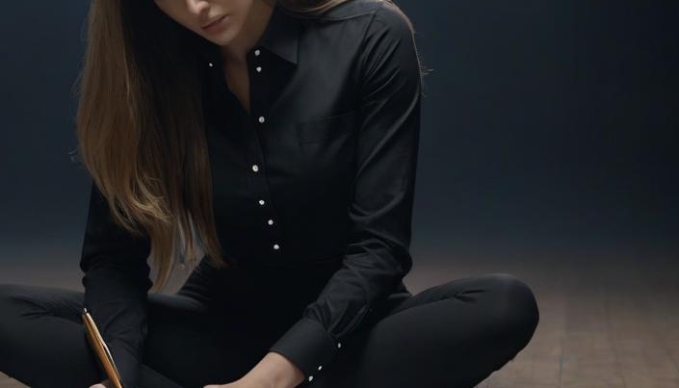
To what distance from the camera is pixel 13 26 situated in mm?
8063

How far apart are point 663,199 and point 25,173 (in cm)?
396

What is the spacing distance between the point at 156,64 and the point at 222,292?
34 centimetres

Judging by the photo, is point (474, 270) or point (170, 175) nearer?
point (170, 175)

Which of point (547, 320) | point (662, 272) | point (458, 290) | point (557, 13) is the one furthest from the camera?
point (557, 13)

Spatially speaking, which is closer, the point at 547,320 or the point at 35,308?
the point at 35,308

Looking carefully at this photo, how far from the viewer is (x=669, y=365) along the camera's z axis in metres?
2.43

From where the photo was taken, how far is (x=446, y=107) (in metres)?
7.92

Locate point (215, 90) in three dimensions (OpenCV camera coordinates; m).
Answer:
(-0.17, -0.14, 1.71)

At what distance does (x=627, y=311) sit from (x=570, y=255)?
6.04 ft

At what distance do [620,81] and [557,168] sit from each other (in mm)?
646

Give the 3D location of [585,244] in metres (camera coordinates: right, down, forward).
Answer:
(1.11, 0.23, 5.80)

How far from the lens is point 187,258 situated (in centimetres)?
175

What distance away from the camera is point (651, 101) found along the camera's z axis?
25.4ft

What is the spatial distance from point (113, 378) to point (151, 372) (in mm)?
232

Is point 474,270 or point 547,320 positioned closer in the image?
point 547,320

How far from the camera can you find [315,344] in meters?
1.48

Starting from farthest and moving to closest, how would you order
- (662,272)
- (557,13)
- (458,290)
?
(557,13) > (662,272) > (458,290)

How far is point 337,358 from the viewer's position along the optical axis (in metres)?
1.60

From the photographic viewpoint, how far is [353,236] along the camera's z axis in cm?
160

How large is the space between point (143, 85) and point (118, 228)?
0.20m

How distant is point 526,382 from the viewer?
2222mm

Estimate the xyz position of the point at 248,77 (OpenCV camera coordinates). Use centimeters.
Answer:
(-12, -16, 168)
